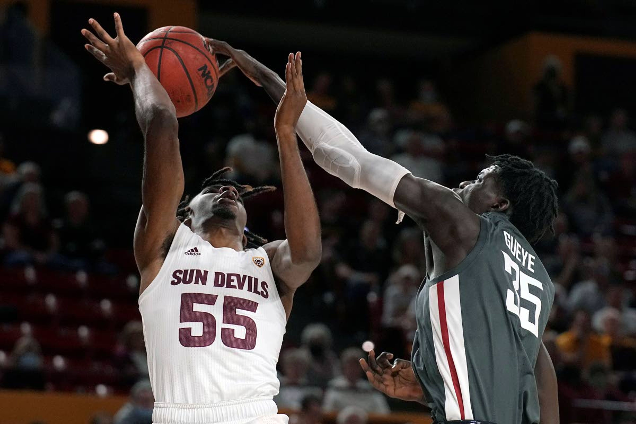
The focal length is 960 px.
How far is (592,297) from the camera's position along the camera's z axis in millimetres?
11594

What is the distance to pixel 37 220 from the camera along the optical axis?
10562mm

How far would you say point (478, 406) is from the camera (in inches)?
146

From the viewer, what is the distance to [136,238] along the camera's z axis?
13.5 ft

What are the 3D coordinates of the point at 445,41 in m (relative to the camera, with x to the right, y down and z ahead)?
(2.62, -3.49, 19.59)

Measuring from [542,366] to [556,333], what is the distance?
275 inches

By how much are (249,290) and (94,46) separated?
132cm

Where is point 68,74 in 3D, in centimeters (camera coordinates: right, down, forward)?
(-325, -178, 1246)

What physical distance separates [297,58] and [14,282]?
6.98 meters

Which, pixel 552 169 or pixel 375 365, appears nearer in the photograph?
pixel 375 365

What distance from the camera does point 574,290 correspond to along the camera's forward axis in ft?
38.5

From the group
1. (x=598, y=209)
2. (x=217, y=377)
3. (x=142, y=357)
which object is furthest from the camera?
(x=598, y=209)

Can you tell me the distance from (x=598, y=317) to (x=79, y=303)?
590 cm

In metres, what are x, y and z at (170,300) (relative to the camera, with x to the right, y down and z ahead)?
(-0.62, 0.37, 4.02)

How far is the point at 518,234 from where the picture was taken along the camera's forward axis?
4.04m

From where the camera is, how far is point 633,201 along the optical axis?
14.7m

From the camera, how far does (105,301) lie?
1027 centimetres

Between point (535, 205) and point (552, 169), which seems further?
point (552, 169)

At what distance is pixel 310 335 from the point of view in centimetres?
980

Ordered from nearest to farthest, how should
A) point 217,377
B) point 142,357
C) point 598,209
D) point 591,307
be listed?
point 217,377 < point 142,357 < point 591,307 < point 598,209

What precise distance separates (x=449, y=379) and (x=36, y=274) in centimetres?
738

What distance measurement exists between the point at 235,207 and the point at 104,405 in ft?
15.7

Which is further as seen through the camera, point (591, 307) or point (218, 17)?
point (218, 17)
